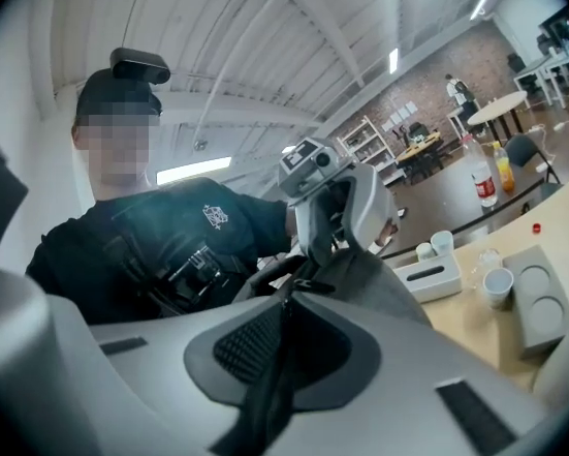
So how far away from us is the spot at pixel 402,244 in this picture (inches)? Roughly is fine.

27 inches or so.

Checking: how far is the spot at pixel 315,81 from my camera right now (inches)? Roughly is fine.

94 inches or so.

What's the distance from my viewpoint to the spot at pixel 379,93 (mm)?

Estimated at 2940 millimetres.

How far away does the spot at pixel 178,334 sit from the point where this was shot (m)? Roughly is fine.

It's roughly 0.05 metres from the lens.

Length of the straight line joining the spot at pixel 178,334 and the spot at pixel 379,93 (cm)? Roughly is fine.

Straight line: 539 centimetres.

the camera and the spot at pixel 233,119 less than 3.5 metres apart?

Yes.

